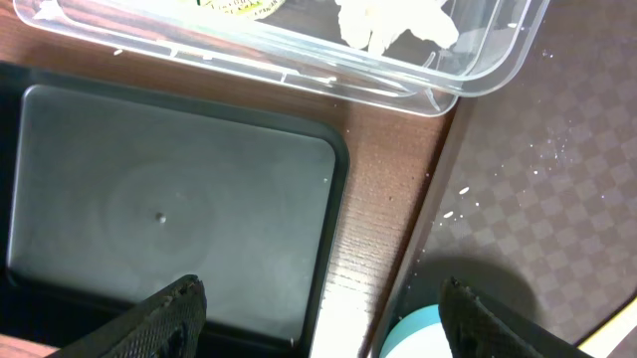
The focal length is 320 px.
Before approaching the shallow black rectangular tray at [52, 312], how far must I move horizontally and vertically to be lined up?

Move 0.213 meters left and 0.134 meters down to align with the shallow black rectangular tray.

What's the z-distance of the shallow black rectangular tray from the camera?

I'd estimate 0.254 meters.

